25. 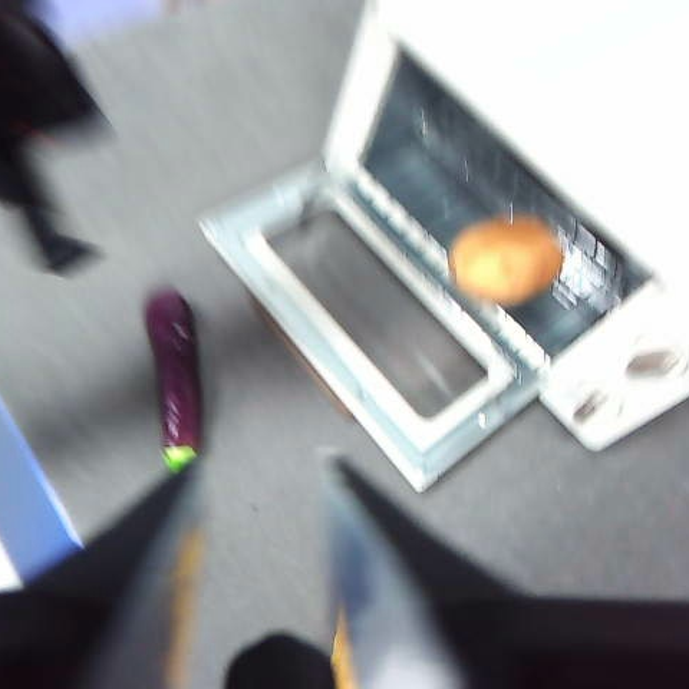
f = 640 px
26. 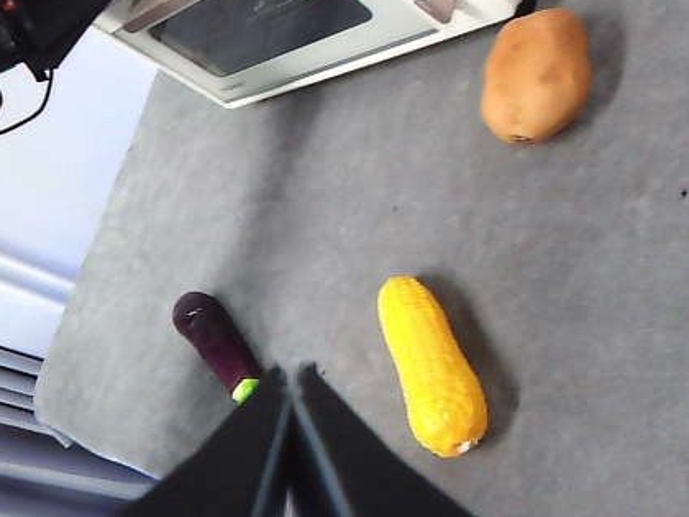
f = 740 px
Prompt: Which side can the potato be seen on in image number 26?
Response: right

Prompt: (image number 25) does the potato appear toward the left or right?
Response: right

